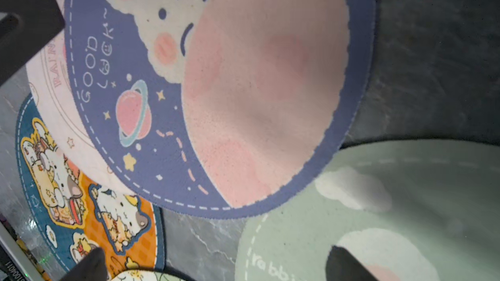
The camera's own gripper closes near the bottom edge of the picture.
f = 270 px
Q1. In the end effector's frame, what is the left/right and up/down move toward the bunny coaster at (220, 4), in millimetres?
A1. right by 2 / up by 76

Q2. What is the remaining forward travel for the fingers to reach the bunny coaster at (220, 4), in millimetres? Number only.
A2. 63

